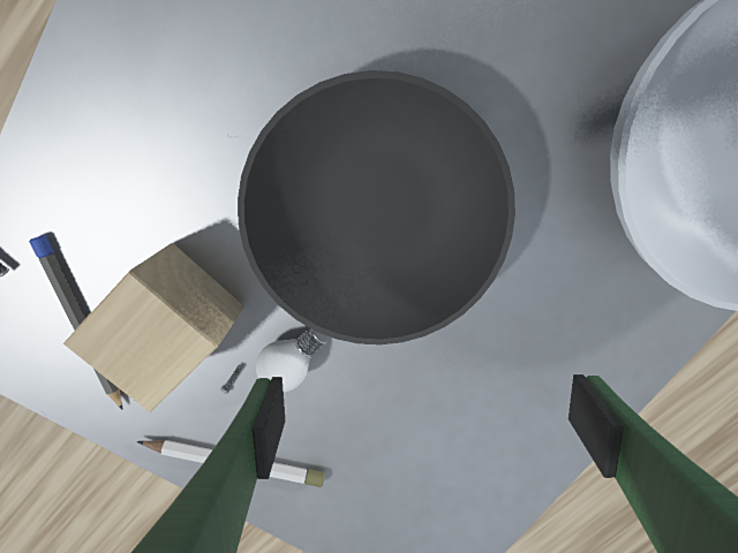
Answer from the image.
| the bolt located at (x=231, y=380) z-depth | 11.5 inches |
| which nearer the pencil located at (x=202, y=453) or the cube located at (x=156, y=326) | the cube |
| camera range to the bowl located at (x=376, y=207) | 10.2 inches |
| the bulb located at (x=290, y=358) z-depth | 10.5 inches |
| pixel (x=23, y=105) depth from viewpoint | 9.9 inches |
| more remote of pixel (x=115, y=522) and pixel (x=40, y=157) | pixel (x=115, y=522) |
